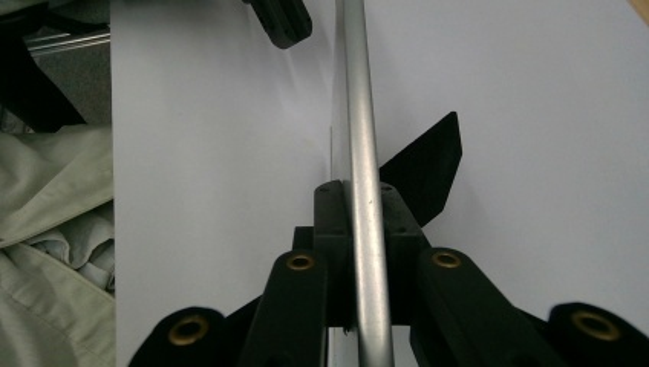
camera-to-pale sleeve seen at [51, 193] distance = 0.306 m
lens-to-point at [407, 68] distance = 0.308 m
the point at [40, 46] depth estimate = 1.186 m
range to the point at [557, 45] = 0.312 m
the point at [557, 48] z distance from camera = 0.311 m
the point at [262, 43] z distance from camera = 0.324 m
